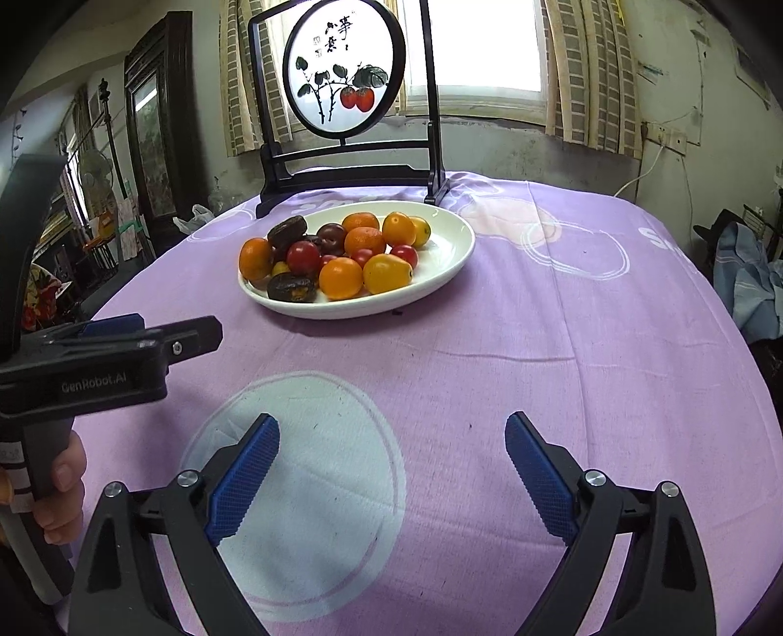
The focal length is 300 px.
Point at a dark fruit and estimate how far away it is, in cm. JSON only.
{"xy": [289, 288], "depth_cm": 24.5}
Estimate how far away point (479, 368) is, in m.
0.21
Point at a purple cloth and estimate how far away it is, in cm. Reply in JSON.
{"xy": [577, 319], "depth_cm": 23.1}
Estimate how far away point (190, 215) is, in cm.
122.9
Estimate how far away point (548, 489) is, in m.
0.07
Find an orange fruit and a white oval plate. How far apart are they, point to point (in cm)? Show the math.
Orange fruit: pixel (341, 274), depth ≈ 25.0 cm
White oval plate: pixel (452, 241), depth ≈ 32.1 cm
Gap in the image plane ≈ 12.2 cm
Depth gap = 32.1 − 25.0 = 7.1 cm
Total distance = √(gap in the image plane² + depth gap²) = √(12.2² + 7.1²) = 14.1 cm
